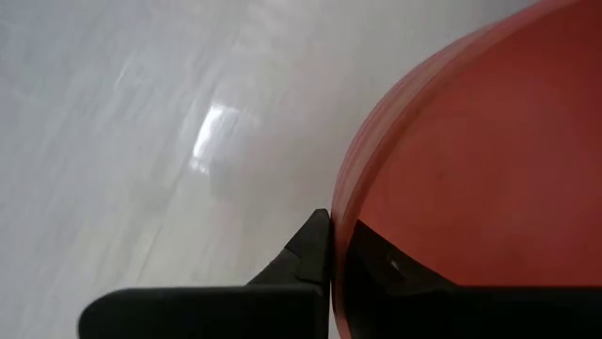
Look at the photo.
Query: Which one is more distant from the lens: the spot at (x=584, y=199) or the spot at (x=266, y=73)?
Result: The spot at (x=266, y=73)
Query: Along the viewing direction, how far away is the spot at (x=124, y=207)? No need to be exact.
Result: About 243 mm
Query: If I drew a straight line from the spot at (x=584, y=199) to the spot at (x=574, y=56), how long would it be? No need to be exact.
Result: About 63 mm
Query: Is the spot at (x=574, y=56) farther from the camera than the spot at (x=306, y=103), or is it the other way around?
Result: The spot at (x=306, y=103)
